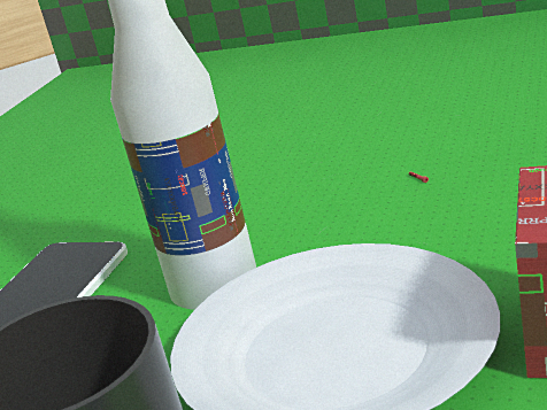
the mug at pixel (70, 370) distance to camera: 412 millimetres
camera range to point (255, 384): 450 millimetres
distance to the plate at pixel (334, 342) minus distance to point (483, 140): -208 millimetres
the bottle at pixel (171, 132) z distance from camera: 483 millimetres
